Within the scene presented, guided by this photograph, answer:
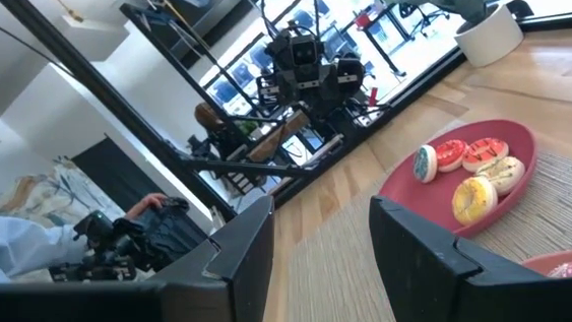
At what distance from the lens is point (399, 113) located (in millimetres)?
710

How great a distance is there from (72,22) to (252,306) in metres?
4.10

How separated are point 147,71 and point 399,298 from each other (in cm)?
434.6

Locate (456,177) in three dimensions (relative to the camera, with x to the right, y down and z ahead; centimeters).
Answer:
(20.7, 2.0, 39.2)

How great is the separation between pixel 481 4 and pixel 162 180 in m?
3.64

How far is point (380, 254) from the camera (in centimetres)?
9.4

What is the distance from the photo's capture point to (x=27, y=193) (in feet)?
8.15

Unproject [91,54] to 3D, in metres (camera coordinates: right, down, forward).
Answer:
(-2.373, -1.309, 4.086)

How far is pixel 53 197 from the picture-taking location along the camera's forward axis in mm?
2627

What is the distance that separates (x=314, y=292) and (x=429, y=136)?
310 mm

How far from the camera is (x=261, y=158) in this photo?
5.999 feet

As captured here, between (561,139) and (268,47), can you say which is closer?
(561,139)

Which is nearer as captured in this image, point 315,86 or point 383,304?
point 383,304

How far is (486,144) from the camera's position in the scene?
0.38 meters

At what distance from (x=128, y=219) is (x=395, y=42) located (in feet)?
13.36

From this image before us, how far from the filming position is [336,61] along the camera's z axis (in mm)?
587

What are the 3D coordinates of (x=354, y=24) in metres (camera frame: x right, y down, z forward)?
(0.868, -1.727, 4.135)

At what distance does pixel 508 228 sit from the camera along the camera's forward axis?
0.949 feet

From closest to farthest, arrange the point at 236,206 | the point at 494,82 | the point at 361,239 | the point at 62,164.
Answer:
the point at 361,239 < the point at 494,82 < the point at 236,206 < the point at 62,164

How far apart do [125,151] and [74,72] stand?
3.25 meters

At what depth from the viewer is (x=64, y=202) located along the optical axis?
2681mm

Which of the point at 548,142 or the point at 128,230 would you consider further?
the point at 128,230

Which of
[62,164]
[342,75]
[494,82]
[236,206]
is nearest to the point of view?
[494,82]
